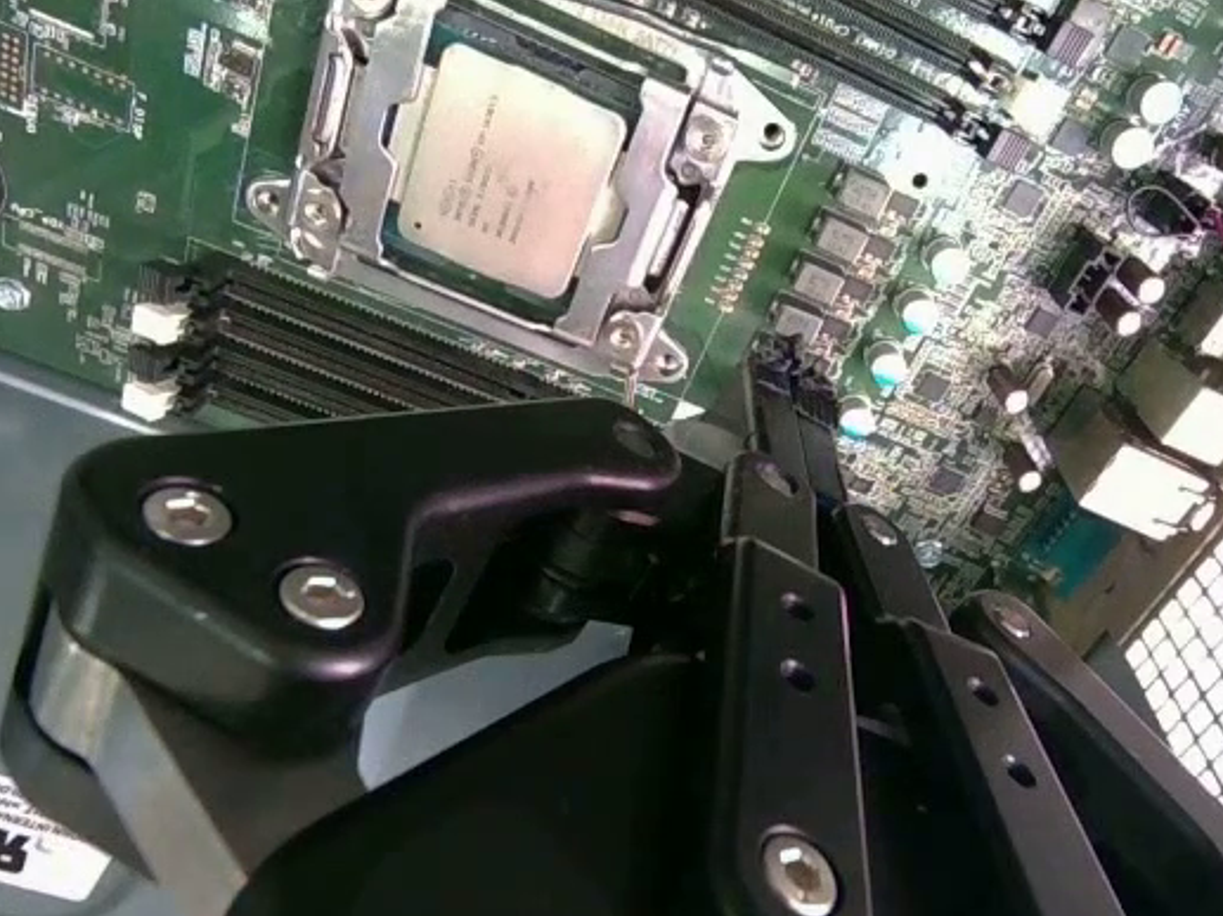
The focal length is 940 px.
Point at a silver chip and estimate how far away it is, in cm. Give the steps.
Pixel: (509, 157)
Edges: (466, 266), (551, 81)
Span in pixels = sqrt((551 - 466)**2 + (266 - 81)**2) = 204 px
True span ~ 4.2 cm
Distance = focal length * true span / span in pixels = 940 * 4.2 / 204 = 19.4 cm
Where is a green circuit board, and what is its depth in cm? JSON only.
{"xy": [91, 131], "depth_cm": 19.6}
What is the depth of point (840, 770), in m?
0.075
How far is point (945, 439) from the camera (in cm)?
22.7
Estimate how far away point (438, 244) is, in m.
0.198
